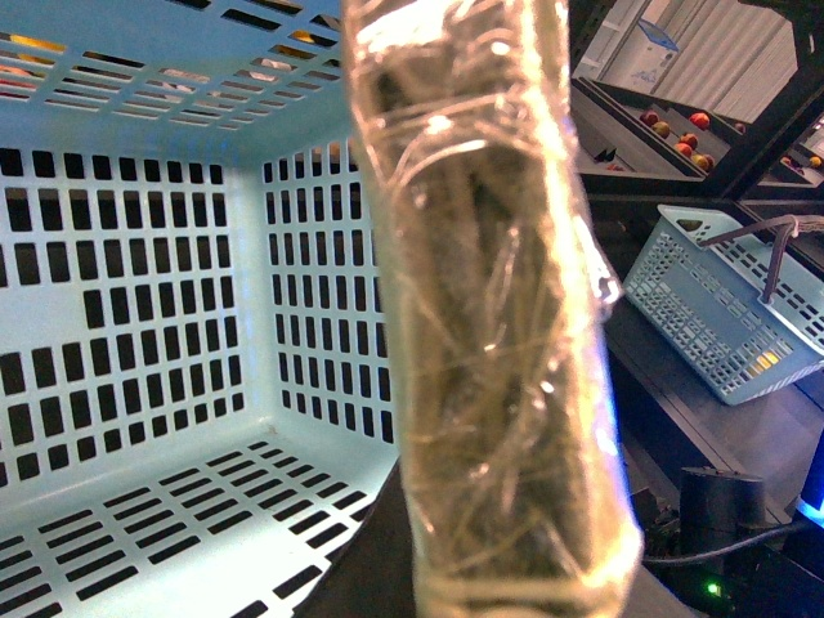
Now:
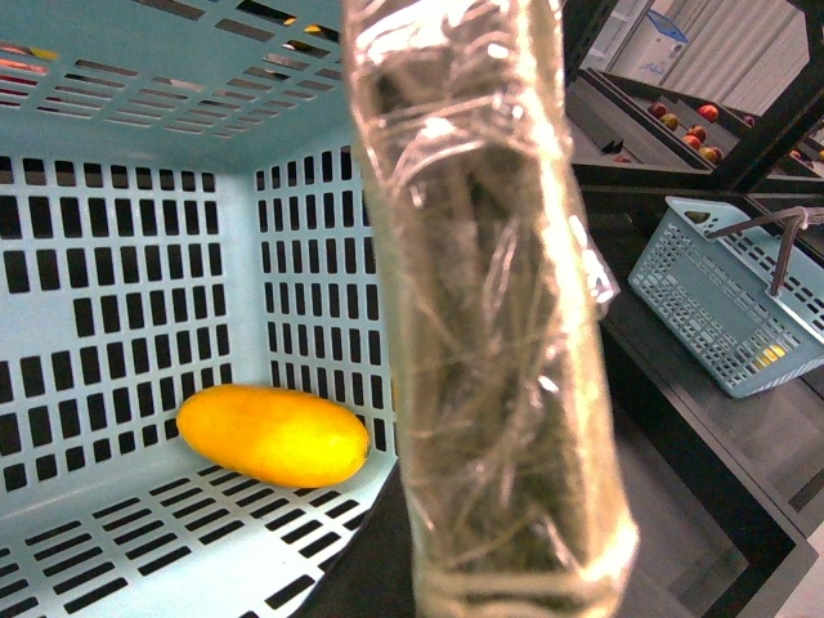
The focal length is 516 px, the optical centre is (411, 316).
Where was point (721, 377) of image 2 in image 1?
[716, 385]
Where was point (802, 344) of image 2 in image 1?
[795, 351]
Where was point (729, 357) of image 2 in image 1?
[723, 364]
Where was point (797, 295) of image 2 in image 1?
[789, 302]
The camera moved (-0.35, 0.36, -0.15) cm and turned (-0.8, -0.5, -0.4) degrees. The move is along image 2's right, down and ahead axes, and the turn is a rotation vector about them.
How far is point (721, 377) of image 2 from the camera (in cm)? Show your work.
In image 1: (716, 385)
Lens distortion: small
Without the rotation = (716, 385) rotated by (0.8, 0.5, 0.4) degrees = (721, 380)
Disparity in y = 380 - 377 = 3 px, too small to triangulate
Depth ≈ 101.9 cm
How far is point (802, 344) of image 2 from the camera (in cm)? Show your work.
In image 1: (795, 351)
Lens distortion: small
Without the rotation = (795, 351) rotated by (0.8, 0.5, 0.4) degrees = (801, 347)
Disparity in y = 347 - 344 = 3 px, too small to triangulate
Depth ≈ 88.2 cm
